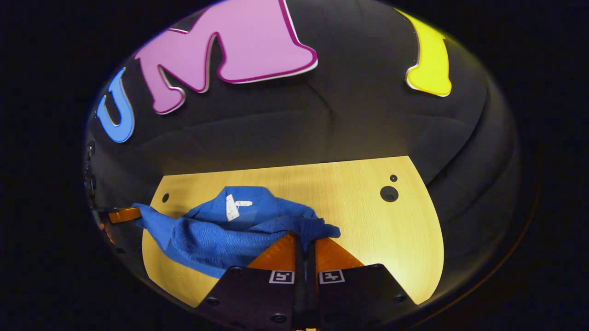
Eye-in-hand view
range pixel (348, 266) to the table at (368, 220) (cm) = 28
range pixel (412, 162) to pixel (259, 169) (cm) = 54
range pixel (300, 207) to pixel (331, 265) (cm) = 28
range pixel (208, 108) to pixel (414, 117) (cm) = 46
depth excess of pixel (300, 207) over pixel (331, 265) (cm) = 28
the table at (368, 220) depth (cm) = 30
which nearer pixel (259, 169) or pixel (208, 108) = pixel (208, 108)
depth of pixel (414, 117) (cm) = 25
